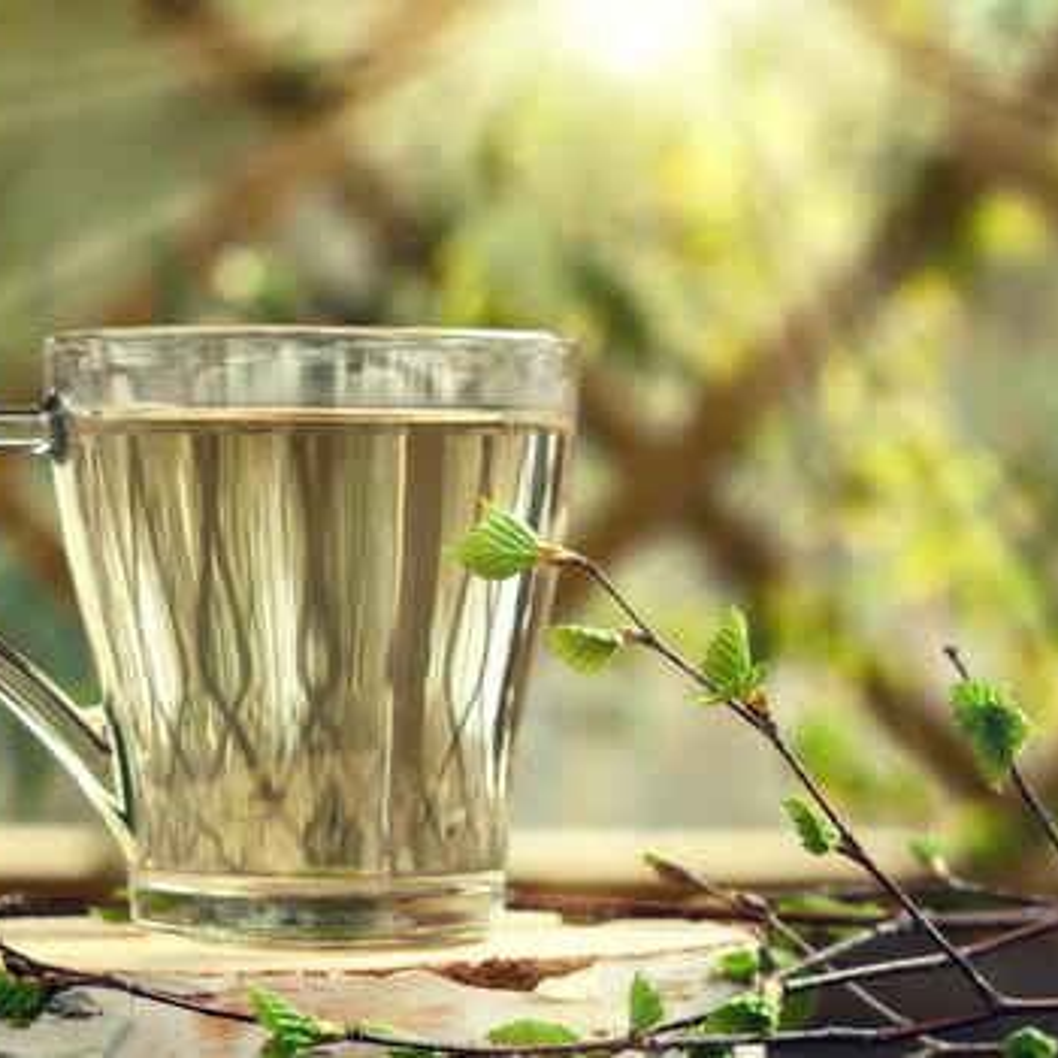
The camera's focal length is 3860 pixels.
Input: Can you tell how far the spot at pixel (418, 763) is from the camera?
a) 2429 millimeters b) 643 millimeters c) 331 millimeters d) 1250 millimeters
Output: b) 643 millimeters
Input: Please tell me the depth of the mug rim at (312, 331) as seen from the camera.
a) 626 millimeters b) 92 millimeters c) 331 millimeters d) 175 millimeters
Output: a) 626 millimeters
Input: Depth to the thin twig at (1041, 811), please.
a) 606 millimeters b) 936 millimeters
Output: a) 606 millimeters
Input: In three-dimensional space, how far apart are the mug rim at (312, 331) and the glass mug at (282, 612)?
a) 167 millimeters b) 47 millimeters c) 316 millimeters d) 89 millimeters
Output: b) 47 millimeters
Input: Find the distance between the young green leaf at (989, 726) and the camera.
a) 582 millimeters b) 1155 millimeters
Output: a) 582 millimeters
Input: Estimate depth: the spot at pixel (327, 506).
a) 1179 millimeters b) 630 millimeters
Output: b) 630 millimeters
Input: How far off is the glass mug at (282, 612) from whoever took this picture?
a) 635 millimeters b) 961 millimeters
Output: a) 635 millimeters
